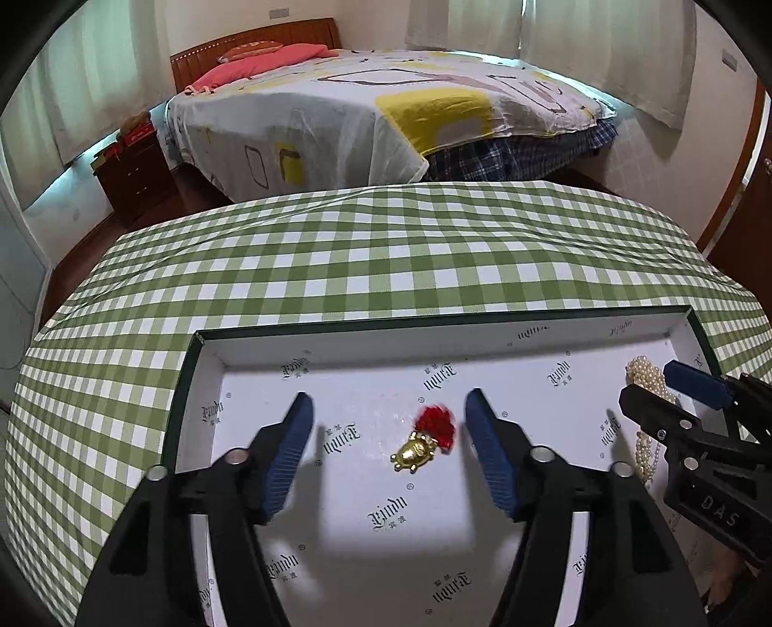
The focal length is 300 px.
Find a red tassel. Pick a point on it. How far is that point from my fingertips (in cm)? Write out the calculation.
Where the fingertips would meet: pixel (390, 400), depth ≈ 13.1 cm
Red tassel: pixel (435, 421), depth ≈ 12.9 cm
Ahead = object depth - fingertip depth = 12.9 - 13.1 = -0.2 cm
Right of the fingertips ≈ 2.1 cm
Down from the fingertips ≈ 1.0 cm
Straight-line distance = sqrt(ahead^2 + right^2 + down^2) = sqrt((-0.2)^2 + 2.1^2 + 1.0^2) = 2.3 cm
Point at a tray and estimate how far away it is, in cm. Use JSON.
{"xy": [371, 543], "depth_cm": 10.4}
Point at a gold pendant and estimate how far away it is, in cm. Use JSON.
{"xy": [416, 451], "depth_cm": 12.6}
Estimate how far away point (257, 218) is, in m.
0.283
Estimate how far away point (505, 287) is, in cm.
18.1
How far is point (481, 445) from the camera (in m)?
0.092
